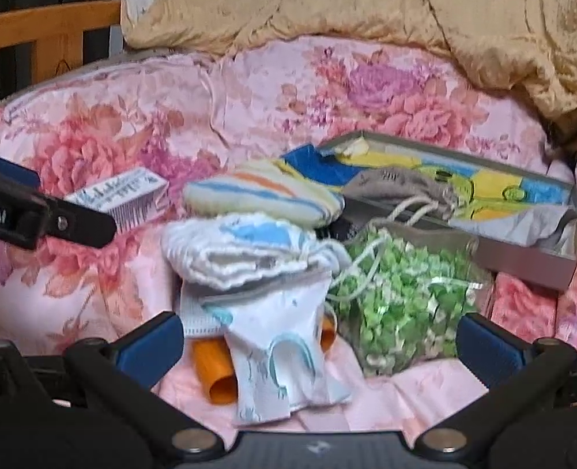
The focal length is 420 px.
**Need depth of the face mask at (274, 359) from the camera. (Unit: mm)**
231

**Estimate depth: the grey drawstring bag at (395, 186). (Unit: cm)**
45.6

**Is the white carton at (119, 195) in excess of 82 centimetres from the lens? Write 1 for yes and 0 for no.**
0

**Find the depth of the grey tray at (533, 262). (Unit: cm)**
34.0

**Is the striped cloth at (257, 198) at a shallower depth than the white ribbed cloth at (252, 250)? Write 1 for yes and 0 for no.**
0

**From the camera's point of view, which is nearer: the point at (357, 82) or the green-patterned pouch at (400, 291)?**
green-patterned pouch at (400, 291)

